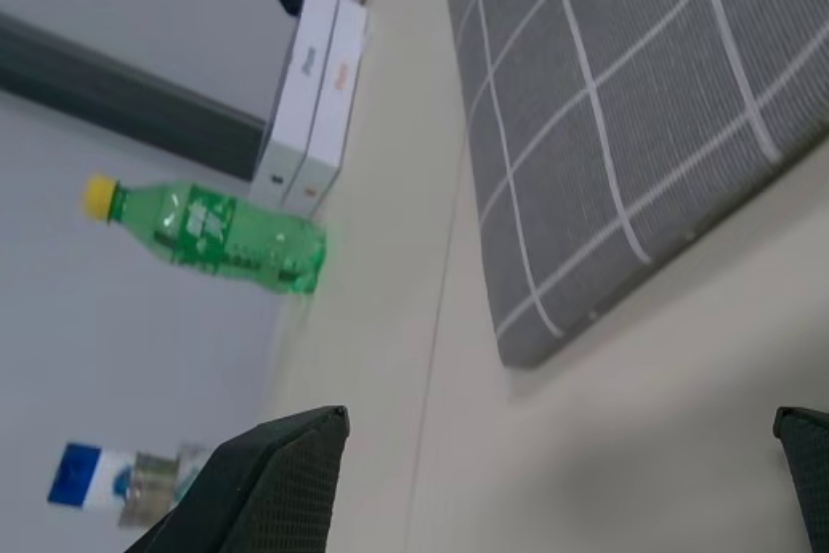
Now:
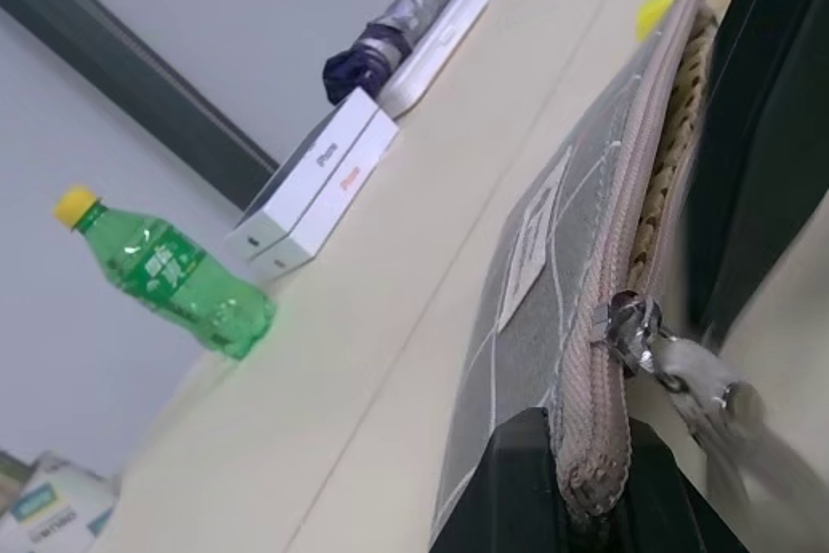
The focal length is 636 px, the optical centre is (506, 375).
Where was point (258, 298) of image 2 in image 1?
[305, 227]
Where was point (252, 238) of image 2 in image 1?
[275, 175]
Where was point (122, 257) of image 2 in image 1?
[163, 228]
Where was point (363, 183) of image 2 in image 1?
[355, 78]
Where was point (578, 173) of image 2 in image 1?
out of view
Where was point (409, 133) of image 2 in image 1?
[379, 12]
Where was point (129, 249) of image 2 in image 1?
[165, 220]
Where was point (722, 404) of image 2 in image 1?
moved
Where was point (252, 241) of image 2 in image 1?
[276, 179]
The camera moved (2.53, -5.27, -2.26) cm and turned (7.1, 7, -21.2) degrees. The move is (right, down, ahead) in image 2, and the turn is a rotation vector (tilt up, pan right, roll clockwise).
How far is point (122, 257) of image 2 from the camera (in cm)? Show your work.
Same point in image 1: (163, 228)
Lens distortion: small
Without the rotation = (163, 228) rotated by (-7.1, -7, 21.2) degrees = (138, 169)
Disparity in y = 169 - 257 = -88 px
Pixels from centre = 169 - 375 = -206 px
Depth = (focal length * move down - pixels from centre * move ahead) / disparity = (636 * (-5.27) - (-206) * (-2.26)) / (-88) = (-3351.72 - 465.56) / (-88) = -3817.28 / (-88) = 43.4 cm
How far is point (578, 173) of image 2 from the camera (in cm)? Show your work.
Same point in image 1: out of view, so can't triangulate
Depth by eye ~ 12.4 cm
